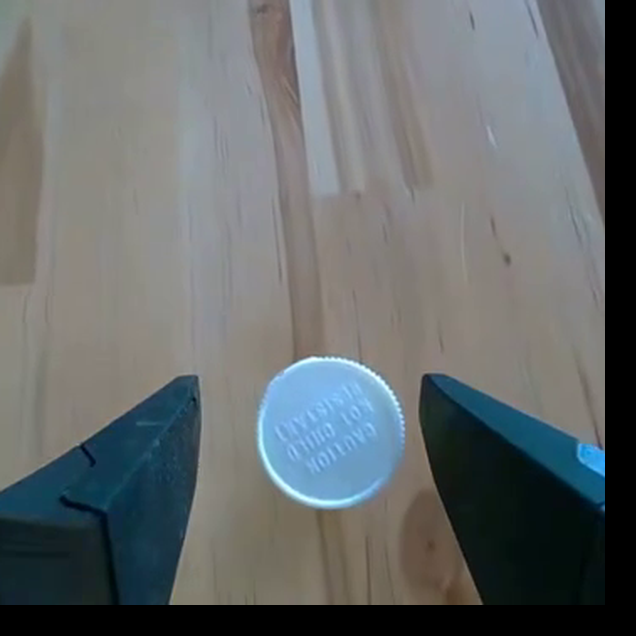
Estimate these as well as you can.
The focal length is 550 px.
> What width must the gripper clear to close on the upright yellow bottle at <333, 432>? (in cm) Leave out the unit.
2.6
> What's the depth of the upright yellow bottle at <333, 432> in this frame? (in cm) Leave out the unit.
9.5
